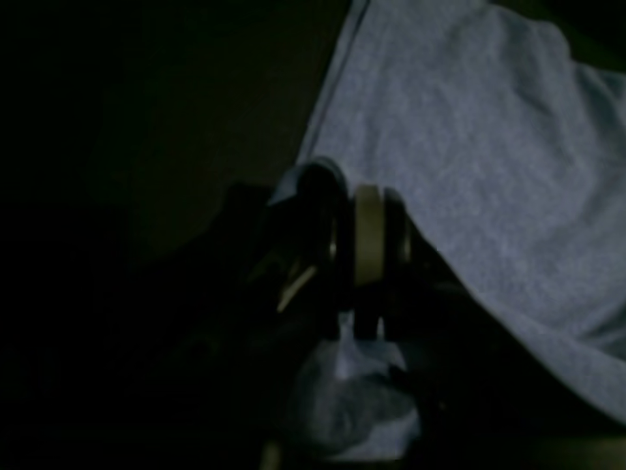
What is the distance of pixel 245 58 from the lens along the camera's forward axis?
0.18m

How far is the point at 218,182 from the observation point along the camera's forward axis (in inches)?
6.23

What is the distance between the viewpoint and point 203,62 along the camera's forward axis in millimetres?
170

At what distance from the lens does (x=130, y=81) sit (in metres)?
0.16

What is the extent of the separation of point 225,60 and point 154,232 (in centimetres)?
8.7

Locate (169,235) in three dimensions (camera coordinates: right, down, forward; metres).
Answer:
(-0.055, 0.000, 0.148)

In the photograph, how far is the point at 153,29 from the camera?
0.17 meters

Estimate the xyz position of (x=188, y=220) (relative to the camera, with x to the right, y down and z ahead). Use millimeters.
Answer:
(-49, -6, 151)

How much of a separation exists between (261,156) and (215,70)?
0.04 m

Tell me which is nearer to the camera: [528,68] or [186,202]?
[186,202]

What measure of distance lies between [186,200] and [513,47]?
23.2 cm

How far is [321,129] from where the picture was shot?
178mm

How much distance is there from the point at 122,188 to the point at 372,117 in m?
0.12

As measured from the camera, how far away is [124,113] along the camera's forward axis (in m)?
0.15

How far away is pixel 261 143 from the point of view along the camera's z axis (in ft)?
0.55

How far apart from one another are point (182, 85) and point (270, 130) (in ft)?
0.13

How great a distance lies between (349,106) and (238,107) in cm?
5.5

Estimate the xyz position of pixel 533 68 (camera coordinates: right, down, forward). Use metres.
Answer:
(0.149, -0.113, 0.223)

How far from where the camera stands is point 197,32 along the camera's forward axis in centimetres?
17.3
